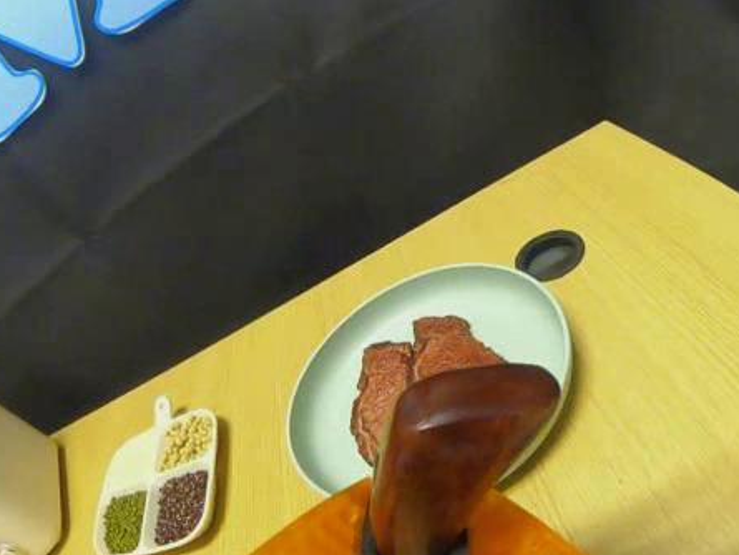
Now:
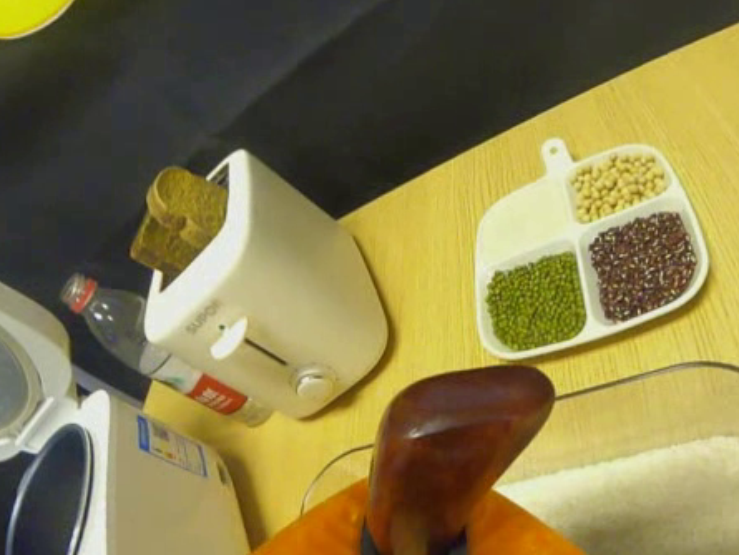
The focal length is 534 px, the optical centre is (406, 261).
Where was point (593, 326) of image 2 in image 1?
[146, 546]
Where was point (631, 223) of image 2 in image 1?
[183, 476]
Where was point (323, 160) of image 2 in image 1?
[40, 375]
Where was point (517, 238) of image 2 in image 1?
[125, 474]
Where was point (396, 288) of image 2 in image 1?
[72, 490]
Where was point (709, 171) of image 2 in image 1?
[250, 433]
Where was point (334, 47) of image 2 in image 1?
[33, 287]
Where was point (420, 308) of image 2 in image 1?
[78, 513]
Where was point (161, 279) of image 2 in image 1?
out of view
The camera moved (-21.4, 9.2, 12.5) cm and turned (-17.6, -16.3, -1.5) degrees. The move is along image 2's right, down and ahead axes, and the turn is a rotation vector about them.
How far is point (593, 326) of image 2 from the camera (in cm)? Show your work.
In image 1: (146, 546)
Lens distortion: too large to triangulate
Depth by eye ≈ 29.8 cm
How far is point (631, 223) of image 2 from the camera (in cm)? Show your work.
In image 1: (183, 476)
Lens distortion: too large to triangulate
Depth by eye ≈ 32.7 cm
